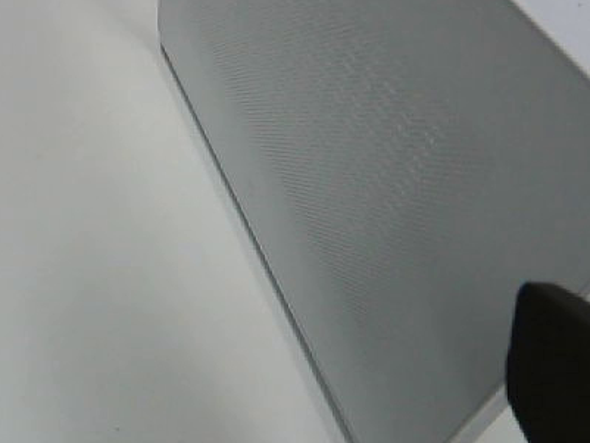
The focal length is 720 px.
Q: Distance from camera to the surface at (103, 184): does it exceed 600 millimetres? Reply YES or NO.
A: NO.
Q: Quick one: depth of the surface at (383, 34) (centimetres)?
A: 25.5 centimetres.
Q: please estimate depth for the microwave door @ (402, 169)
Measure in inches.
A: Roughly 10.5 inches.
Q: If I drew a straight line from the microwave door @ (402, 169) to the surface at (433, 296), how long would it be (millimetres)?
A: I get 47 millimetres.
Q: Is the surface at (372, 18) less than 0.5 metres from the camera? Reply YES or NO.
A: YES.
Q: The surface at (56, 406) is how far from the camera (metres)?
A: Looks like 0.363 metres.
